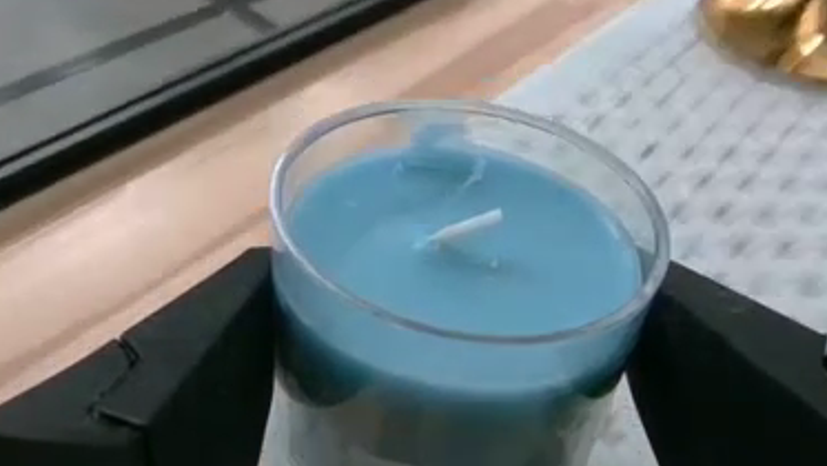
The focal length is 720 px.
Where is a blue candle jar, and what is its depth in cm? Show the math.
Pixel: (471, 258)
Edge pixels: (280, 322), (639, 322)
Size in the image = 639 − 280 = 359 px
Real size ≈ 4.4 cm
Depth = focal length × real size ÷ size in the image = 720 × 4.4 ÷ 359 = 8.8 cm
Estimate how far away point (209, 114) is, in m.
0.44
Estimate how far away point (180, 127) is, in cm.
42.5
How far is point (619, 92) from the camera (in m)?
0.21
